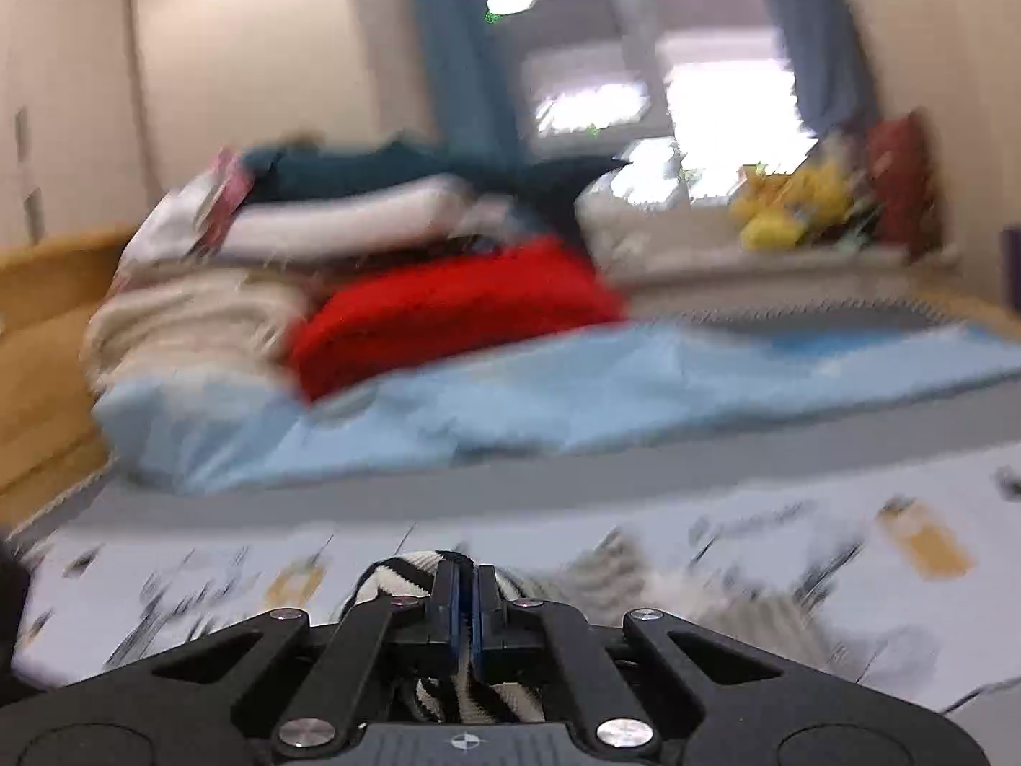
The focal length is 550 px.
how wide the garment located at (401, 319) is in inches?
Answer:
5.7
